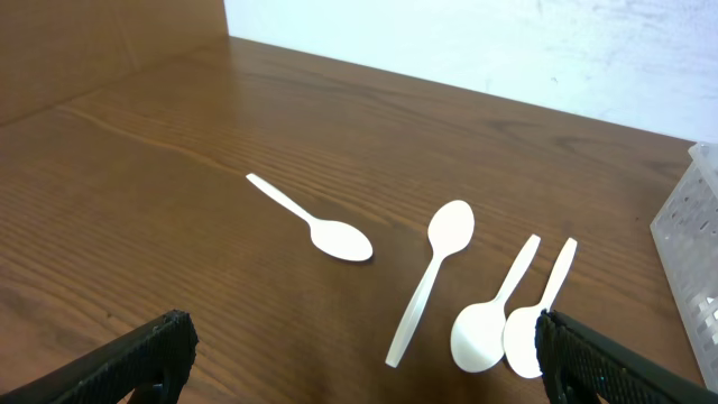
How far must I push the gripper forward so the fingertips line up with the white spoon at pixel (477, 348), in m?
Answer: 0.101 m.
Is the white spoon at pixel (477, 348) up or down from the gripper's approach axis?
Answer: Down.
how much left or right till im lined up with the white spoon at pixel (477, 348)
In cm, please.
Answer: 7.7 cm right.
